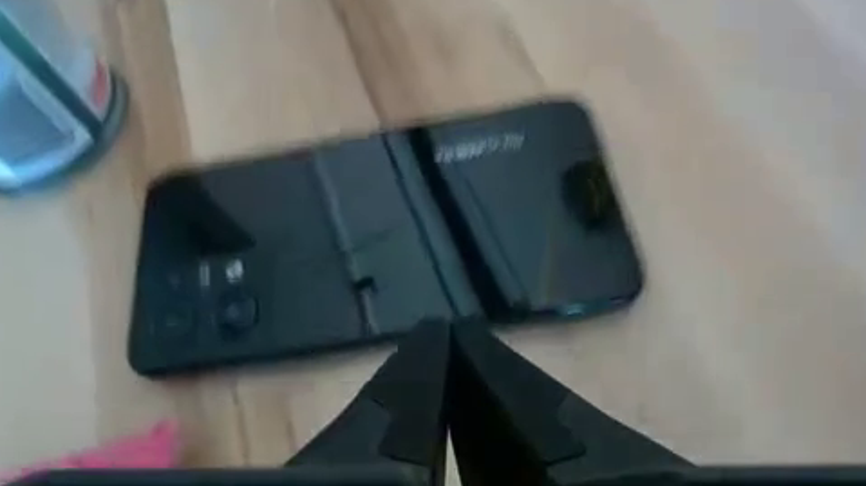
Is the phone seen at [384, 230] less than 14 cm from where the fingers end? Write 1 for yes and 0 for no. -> 1
